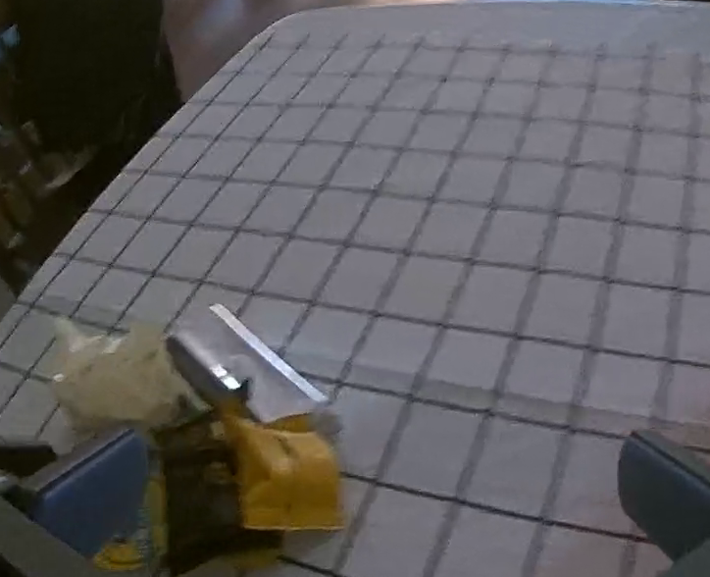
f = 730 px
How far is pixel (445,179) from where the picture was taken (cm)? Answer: 45.9
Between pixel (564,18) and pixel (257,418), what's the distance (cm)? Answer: 44.6
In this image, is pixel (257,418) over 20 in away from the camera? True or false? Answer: false
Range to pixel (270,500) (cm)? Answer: 27.6
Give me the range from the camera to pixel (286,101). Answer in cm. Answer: 57.1
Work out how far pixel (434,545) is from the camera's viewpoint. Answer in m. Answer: 0.294
